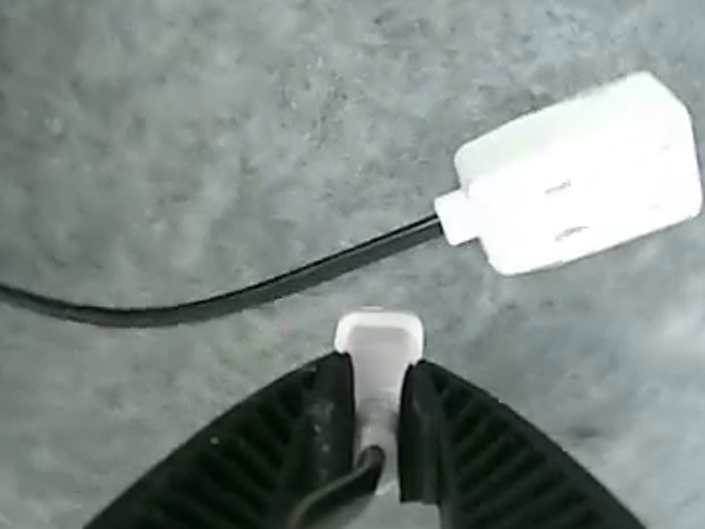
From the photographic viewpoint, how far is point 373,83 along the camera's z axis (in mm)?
205

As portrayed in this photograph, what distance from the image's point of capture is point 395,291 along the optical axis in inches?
9.23

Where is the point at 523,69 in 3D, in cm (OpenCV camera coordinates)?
(3.9, -4.5, 20.2)

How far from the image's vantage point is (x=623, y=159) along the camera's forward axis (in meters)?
0.19

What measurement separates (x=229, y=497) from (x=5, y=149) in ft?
0.47

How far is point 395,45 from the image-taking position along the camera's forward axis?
201 millimetres

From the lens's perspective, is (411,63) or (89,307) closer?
(411,63)

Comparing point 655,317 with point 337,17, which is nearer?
point 337,17

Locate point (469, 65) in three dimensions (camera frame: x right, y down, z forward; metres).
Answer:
(0.027, -0.045, 0.202)

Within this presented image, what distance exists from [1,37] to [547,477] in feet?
0.52

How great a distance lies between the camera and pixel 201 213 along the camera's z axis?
0.22 meters

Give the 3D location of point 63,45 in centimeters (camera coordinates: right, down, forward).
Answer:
(-6.4, -4.9, 20.3)

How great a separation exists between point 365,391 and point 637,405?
0.14 meters

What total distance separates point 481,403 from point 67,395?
6.62 inches

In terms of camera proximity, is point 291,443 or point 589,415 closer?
point 291,443

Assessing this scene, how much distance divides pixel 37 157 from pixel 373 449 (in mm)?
129

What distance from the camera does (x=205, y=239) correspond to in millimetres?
228

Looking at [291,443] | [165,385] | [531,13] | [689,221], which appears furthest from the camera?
[165,385]

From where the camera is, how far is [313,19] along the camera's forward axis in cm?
19.8

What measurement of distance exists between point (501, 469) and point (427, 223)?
0.12 meters

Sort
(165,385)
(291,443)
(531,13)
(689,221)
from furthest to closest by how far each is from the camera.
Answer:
(165,385) > (689,221) > (531,13) > (291,443)

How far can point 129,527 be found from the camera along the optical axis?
0.308 ft

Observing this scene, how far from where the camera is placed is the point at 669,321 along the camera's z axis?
0.775ft
